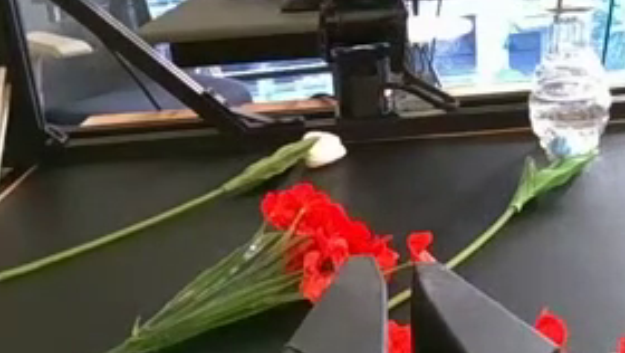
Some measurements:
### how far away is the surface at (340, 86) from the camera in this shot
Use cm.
74.9 cm

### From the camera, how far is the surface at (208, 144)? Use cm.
77.2 cm

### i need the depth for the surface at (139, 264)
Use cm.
53.6 cm

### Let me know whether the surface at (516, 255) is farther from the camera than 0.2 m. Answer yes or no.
yes

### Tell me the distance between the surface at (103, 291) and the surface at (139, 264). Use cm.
3.8 cm

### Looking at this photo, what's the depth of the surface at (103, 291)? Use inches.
19.9 in

